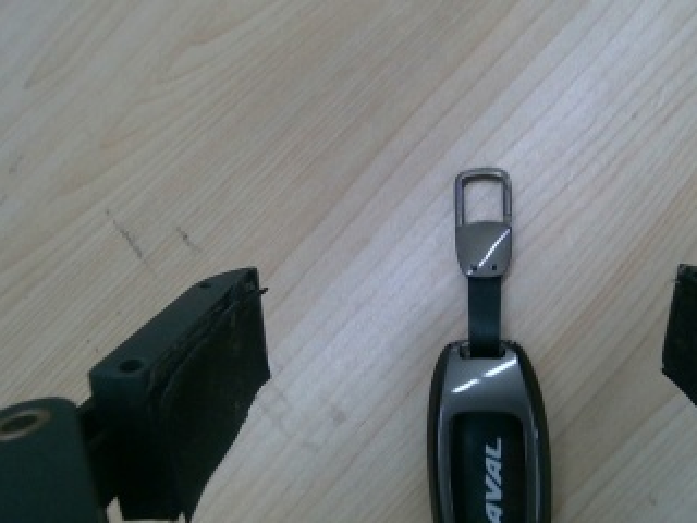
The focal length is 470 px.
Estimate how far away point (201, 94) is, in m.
0.211
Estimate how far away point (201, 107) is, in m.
0.210
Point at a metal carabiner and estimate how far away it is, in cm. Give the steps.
Location: (482, 236)
Endpoints: (456, 223), (510, 223)
Span in the image = 510 - 456 = 54 px
Actual span ≈ 2.0 cm
Depth = focal length × actual span / span in the image = 470 × 2.0 / 54 = 17.4 cm
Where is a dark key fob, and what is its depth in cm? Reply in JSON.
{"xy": [486, 421], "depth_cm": 16.1}
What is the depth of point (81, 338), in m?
0.208
